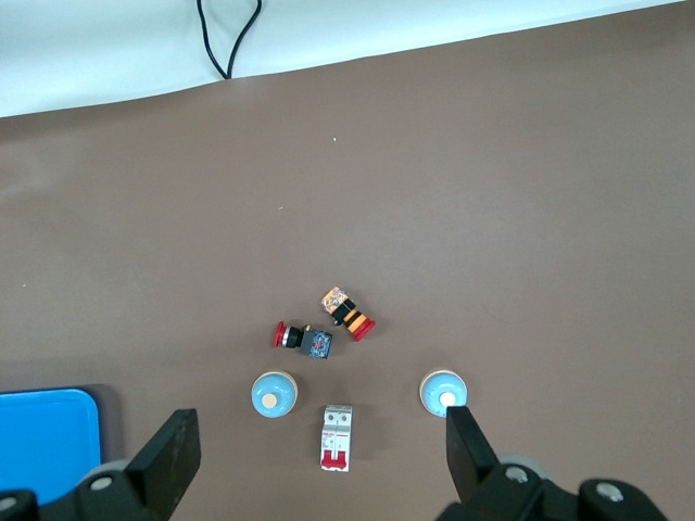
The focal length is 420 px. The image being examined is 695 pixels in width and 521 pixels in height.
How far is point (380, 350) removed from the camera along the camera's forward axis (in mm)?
598

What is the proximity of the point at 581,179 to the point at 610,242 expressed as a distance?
3.86 inches

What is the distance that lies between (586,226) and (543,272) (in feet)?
0.30

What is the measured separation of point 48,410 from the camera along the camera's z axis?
24.08 inches

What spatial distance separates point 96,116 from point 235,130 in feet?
0.72

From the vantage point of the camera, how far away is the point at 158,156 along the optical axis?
2.060 feet

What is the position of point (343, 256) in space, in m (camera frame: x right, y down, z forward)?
(-0.009, -0.008, 0.607)

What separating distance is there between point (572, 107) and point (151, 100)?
2.047 ft

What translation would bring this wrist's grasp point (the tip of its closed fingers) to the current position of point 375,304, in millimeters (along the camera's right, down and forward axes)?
(47, 1, 438)

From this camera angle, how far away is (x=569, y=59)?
604 mm

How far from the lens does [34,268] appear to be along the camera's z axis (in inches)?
24.73

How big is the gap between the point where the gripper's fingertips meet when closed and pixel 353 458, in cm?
48.2

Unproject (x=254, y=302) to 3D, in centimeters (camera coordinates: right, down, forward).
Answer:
(-13.8, 5.8, 60.9)

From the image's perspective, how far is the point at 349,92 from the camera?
61.8 cm

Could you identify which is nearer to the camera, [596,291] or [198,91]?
[596,291]

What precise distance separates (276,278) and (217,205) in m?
0.14

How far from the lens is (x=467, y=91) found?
24.00 inches

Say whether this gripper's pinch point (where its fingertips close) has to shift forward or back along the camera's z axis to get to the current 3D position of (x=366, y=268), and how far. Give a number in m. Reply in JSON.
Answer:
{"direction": "forward", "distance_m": 0.441}

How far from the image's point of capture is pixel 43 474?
608mm

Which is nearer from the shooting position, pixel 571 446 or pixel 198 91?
pixel 571 446

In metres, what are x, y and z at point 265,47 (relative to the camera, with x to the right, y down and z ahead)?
(-0.127, -0.324, 0.628)

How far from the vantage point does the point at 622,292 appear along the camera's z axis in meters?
0.58

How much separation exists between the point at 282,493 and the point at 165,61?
2.178 ft

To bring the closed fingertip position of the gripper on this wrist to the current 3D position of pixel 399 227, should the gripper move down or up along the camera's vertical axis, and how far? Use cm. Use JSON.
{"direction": "up", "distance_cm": 11.0}
